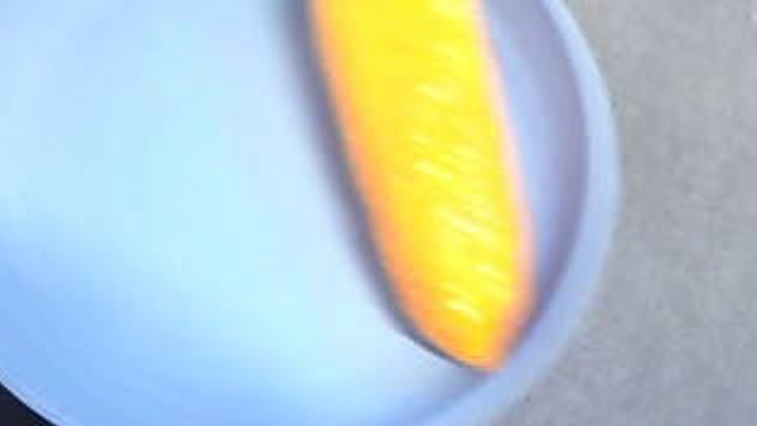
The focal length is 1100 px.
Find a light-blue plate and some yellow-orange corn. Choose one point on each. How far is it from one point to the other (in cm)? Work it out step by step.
Light-blue plate: at (131, 223), depth ≈ 32.1 cm
Yellow-orange corn: at (405, 56), depth ≈ 30.6 cm
Offset in the image plane ≈ 9.3 cm
Depth offset = 32.1 - 30.6 = 1.5 cm
Total distance = √(offset in the image plane² + depth offset²) = √(9.3² + 1.5²) = 9.4 cm
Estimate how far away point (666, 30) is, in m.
0.478
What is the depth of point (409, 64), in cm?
30.6
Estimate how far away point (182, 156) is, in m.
0.326
